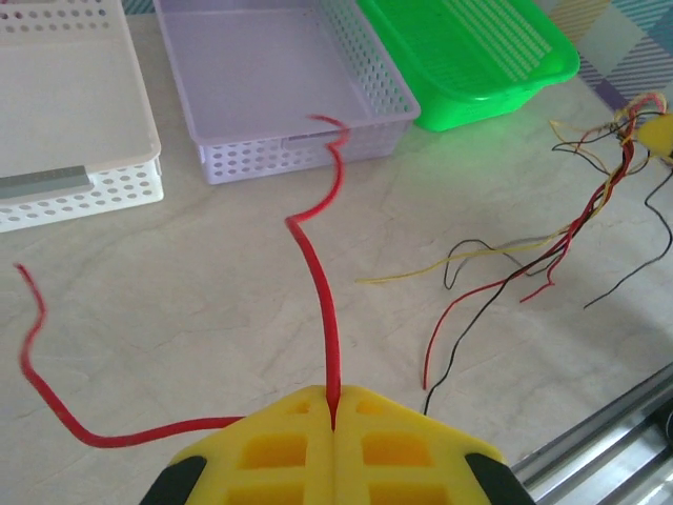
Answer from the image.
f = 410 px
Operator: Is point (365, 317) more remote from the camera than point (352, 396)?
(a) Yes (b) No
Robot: (a) Yes
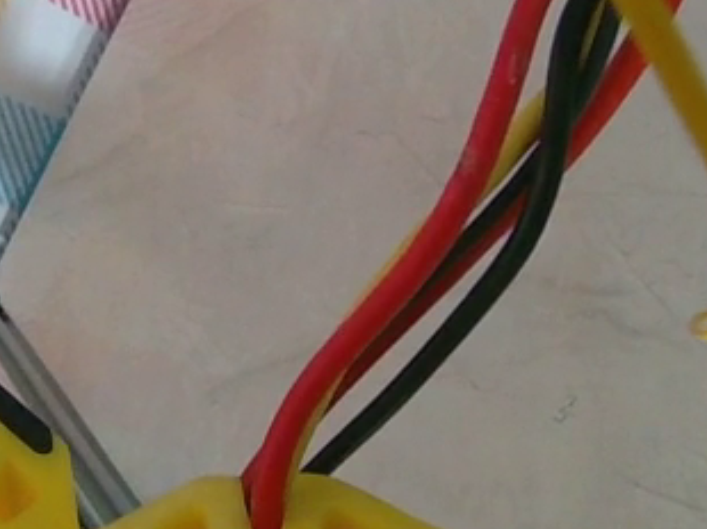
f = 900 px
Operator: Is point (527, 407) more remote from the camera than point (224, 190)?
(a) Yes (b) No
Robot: (b) No
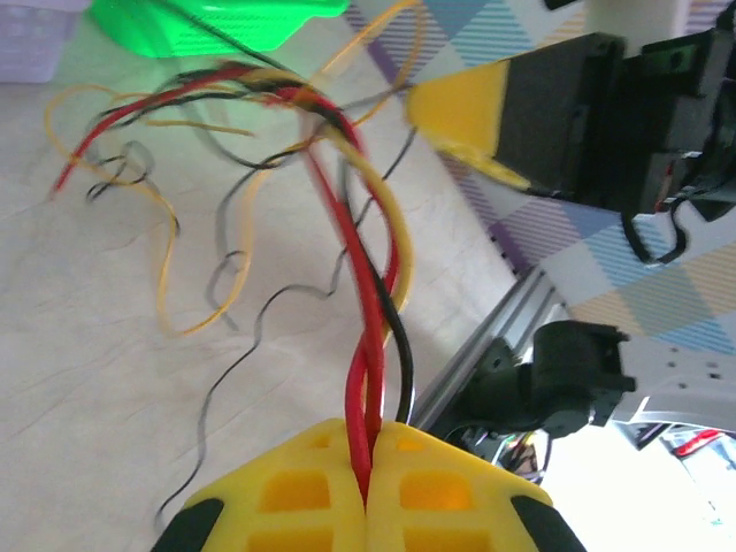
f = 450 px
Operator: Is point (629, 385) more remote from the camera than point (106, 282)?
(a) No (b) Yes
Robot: (b) Yes
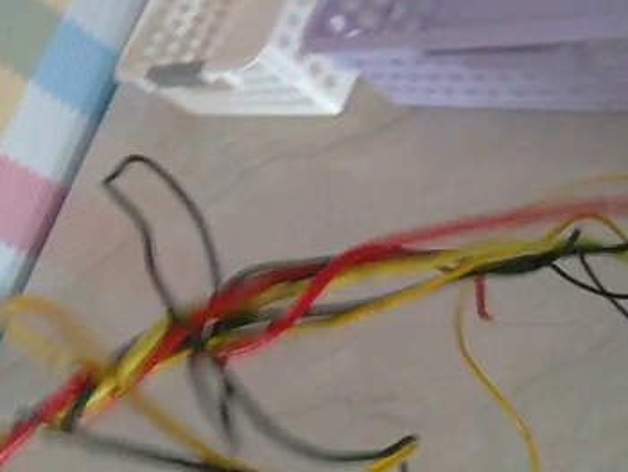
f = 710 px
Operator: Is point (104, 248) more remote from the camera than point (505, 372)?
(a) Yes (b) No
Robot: (a) Yes
